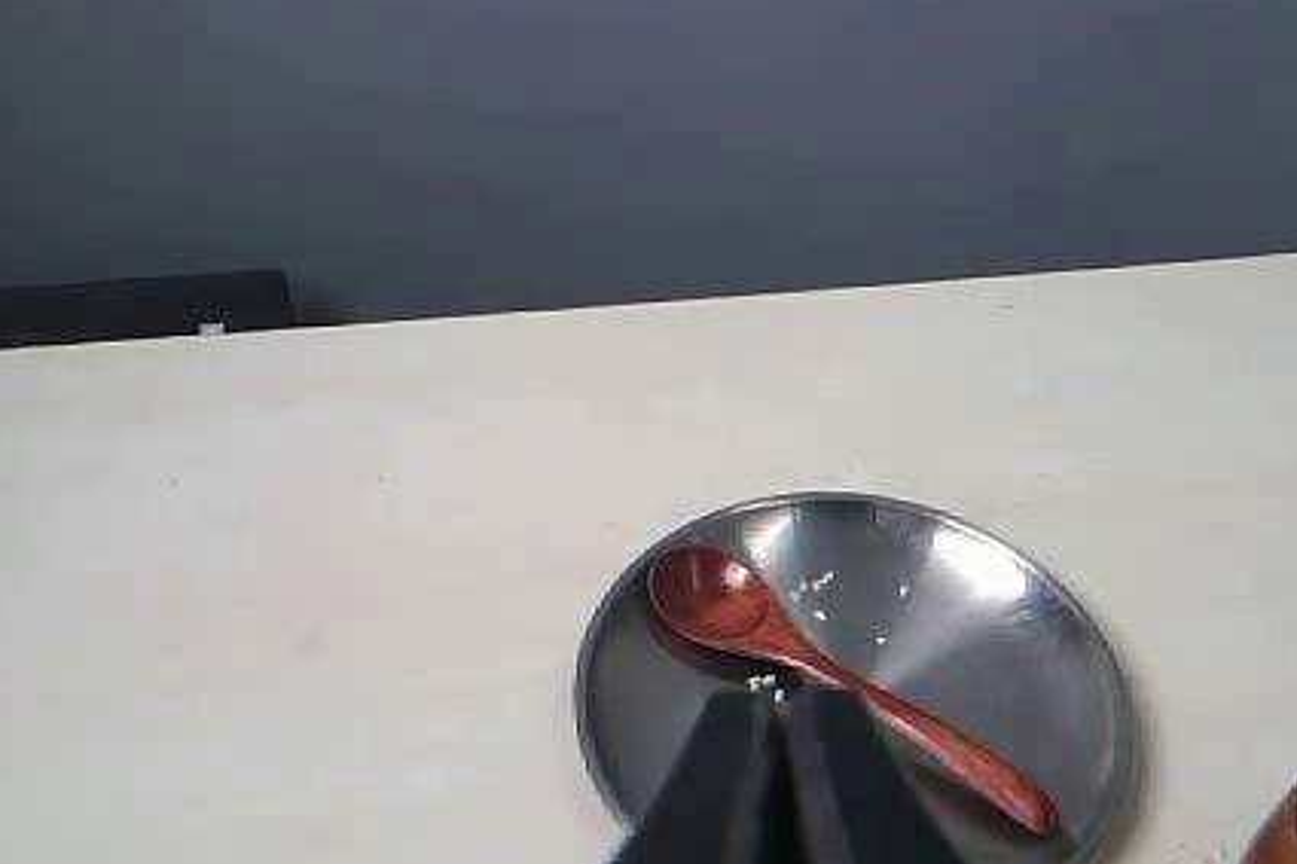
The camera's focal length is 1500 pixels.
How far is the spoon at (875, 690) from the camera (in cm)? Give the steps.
True size ≈ 16.0 cm
Opposite edges: (651, 565), (1024, 773)
Size in pixels = √((1024 - 651)² + (773 - 565)²) = 427 px
Distance = focal length × true size / size in pixels = 1500 × 16.0 / 427 = 56.2 cm
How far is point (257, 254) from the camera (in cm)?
104.4
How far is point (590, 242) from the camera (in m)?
1.092
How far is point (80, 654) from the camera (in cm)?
55.5
